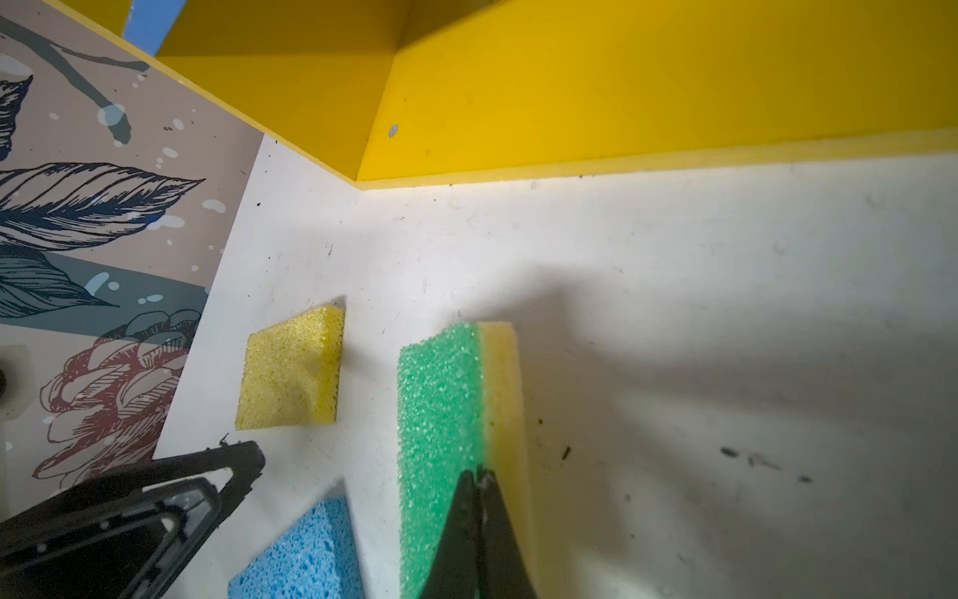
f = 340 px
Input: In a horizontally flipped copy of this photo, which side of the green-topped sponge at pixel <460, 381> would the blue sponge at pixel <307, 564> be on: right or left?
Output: right
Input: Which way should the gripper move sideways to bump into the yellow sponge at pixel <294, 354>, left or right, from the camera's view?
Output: left
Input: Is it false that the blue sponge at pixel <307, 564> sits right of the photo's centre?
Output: yes
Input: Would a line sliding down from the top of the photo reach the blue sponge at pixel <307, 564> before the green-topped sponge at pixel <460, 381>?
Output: no
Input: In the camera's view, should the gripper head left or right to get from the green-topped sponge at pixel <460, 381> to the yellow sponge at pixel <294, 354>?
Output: left
